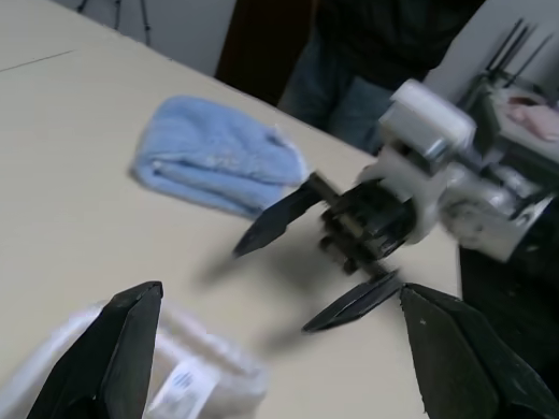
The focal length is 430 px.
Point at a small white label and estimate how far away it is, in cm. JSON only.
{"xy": [180, 401], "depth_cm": 23.5}
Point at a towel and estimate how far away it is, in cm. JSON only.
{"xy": [205, 154], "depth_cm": 42.5}
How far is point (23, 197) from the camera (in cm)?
35.8
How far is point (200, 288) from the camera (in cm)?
34.8
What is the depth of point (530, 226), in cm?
29.6
